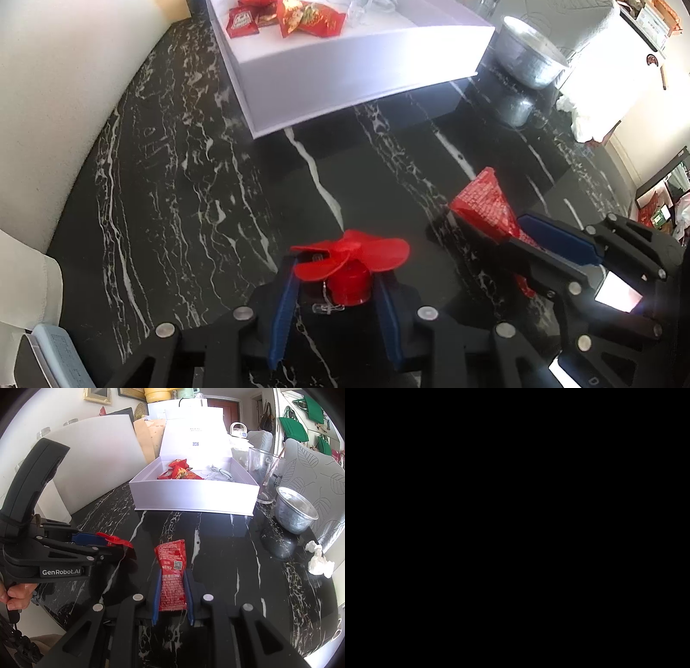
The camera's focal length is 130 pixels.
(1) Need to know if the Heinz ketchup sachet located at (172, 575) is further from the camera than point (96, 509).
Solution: No.
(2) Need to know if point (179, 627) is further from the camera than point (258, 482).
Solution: No.
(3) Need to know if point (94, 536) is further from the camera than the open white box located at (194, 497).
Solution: No.
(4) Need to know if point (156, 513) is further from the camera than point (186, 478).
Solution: No.
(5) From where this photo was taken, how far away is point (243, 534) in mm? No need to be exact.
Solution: 180 mm.
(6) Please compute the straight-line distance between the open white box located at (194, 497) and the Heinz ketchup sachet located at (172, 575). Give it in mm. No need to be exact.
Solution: 140 mm.
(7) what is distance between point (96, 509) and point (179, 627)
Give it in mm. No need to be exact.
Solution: 300 mm.
